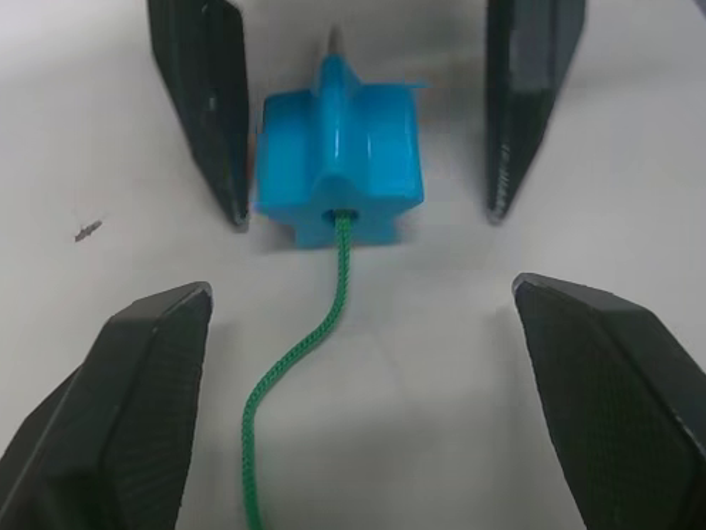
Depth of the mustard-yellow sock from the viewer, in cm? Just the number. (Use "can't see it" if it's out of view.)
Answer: can't see it
